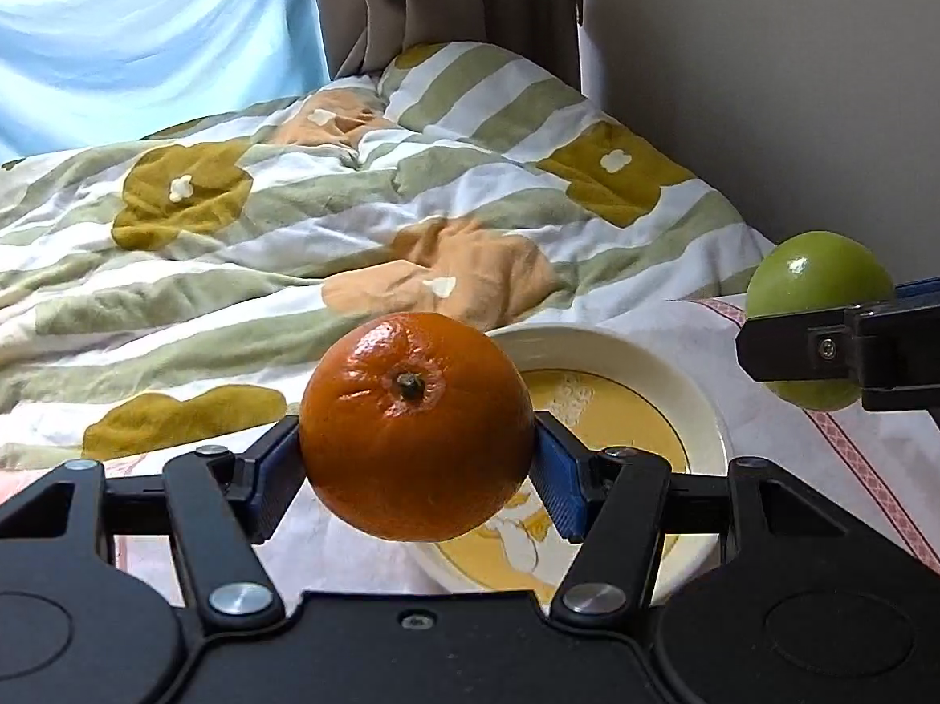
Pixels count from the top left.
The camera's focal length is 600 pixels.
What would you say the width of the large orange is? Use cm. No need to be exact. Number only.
5
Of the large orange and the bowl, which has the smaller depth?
large orange
